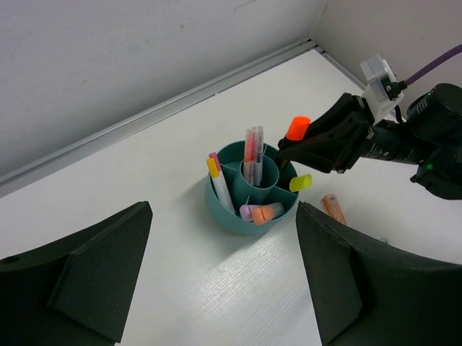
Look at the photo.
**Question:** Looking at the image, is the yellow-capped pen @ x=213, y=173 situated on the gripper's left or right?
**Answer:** Left!

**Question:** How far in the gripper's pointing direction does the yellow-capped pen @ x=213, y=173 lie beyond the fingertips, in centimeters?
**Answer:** I'd say 19.9 cm.

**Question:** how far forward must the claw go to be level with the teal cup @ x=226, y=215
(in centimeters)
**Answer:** The teal cup @ x=226, y=215: 14.8 cm.

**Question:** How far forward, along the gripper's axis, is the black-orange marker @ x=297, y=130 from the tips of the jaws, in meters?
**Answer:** Roughly 0.218 m ahead of the tips.

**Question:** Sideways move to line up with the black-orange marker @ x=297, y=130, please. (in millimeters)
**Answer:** Around 97 mm right.

